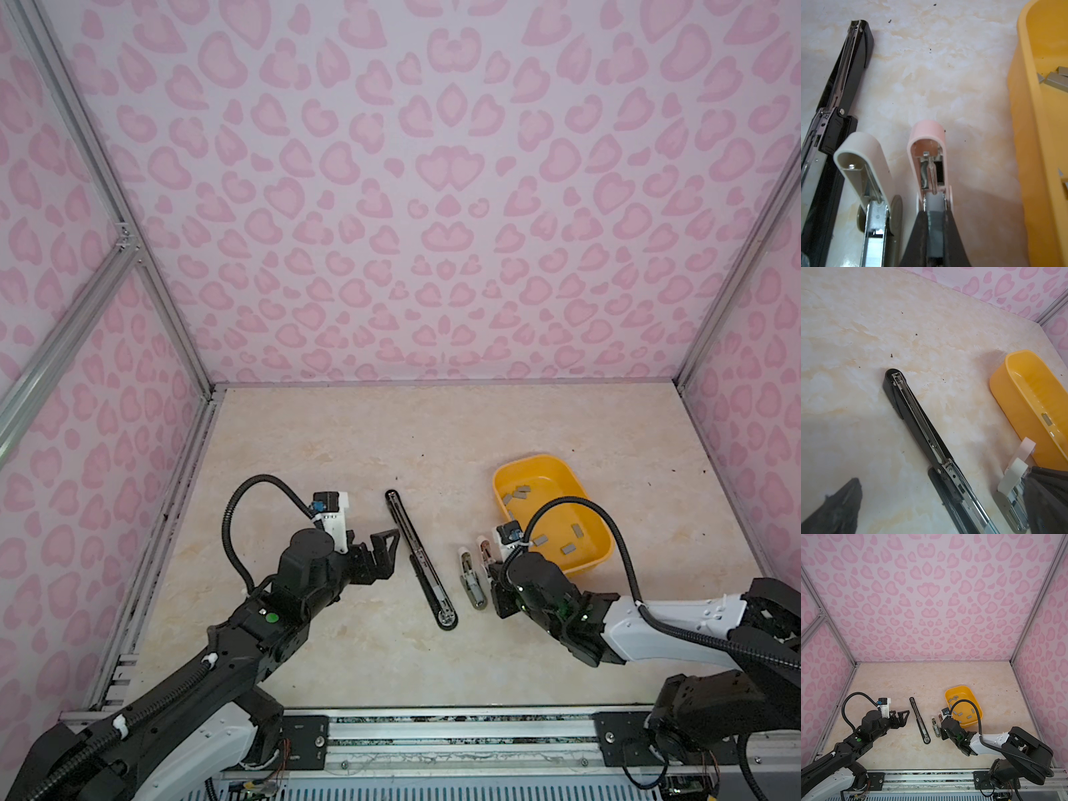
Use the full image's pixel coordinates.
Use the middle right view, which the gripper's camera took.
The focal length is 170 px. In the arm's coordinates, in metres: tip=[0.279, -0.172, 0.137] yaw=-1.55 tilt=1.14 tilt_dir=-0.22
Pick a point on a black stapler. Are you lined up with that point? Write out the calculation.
Black stapler: pixel (914, 412)
Where the gripper would land if it went straight down: (884, 505)
Gap right in the picture: about 0.015 m
Gap up in the picture: about 0.098 m
Picture right, in the arm's axes = (cos(yaw), sin(yaw)) = (cos(-1.55), sin(-1.55)) = (0.021, -1.000)
Picture up, in the arm's axes = (-sin(yaw), cos(yaw)) = (1.000, 0.021)
Move = gap right * picture right + gap up * picture up = 0.015 * (0.021, -1.000) + 0.098 * (1.000, 0.021) = (0.098, -0.013) m
Target = tip + move = (0.279, -0.172) + (0.098, -0.013) = (0.377, -0.185) m
Distance to move = sqrt(0.098^2 + (-0.013)^2) = 0.099 m
Lined up (within 0.02 m)? 0.099 >= 0.02, so no
